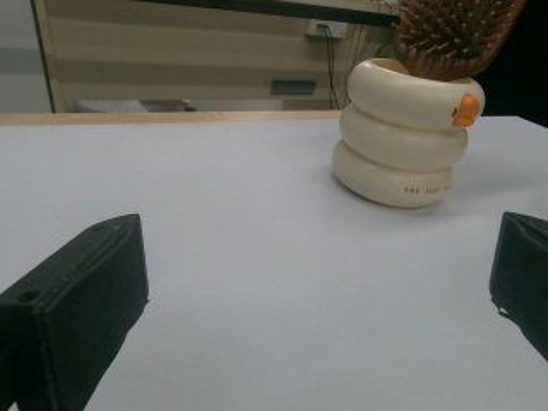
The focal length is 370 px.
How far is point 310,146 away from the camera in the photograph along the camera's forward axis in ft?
1.267

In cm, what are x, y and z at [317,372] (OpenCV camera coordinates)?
(1.9, 7.3, 16.1)

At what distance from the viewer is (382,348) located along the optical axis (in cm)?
17.7

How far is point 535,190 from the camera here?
361 mm

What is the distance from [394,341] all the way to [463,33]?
0.223m

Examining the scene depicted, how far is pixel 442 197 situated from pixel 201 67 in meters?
1.267

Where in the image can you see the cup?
[403,146]

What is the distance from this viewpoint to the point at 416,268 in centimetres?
23.3

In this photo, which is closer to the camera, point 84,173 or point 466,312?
point 466,312

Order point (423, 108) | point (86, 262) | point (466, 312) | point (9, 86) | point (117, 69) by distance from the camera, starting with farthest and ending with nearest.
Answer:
point (117, 69)
point (9, 86)
point (423, 108)
point (466, 312)
point (86, 262)

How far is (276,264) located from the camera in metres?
0.220

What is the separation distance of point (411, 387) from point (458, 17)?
0.250m

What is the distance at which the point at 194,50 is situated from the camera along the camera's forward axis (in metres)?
1.343

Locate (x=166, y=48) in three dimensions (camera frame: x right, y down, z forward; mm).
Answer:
(-375, -549, 1302)

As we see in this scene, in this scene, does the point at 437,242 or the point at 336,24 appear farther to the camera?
the point at 336,24

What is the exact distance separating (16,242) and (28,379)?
0.601 ft

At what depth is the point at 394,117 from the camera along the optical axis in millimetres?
260

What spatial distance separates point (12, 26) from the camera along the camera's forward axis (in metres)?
1.075
